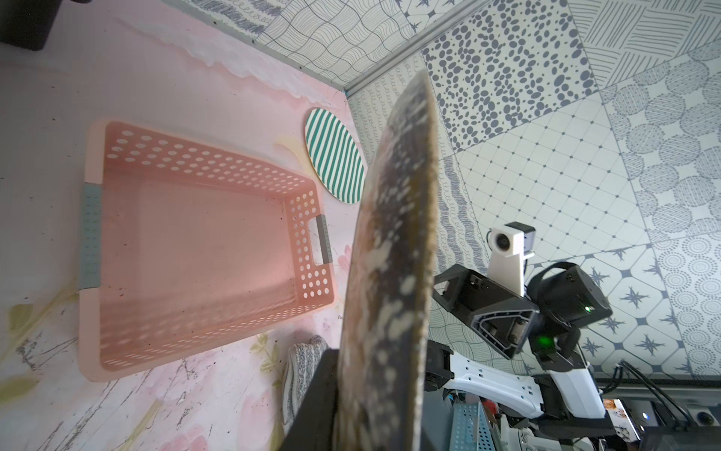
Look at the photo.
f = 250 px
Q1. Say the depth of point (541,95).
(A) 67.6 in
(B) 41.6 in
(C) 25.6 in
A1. C

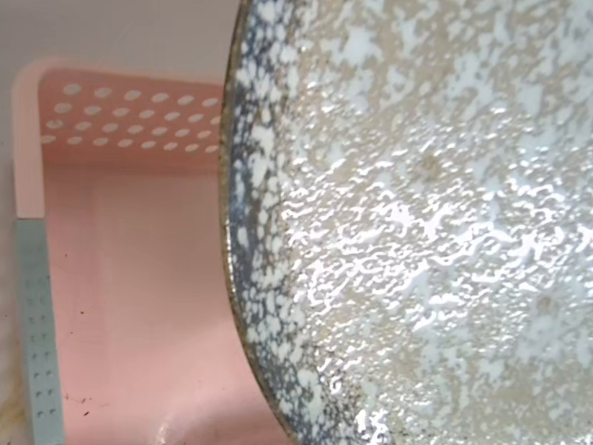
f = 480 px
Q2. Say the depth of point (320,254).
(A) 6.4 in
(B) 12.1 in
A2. A

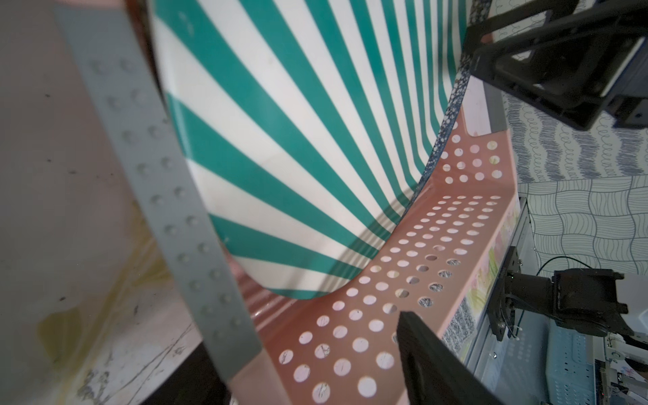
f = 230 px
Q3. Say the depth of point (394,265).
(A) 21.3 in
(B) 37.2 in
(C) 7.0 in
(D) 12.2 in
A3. C

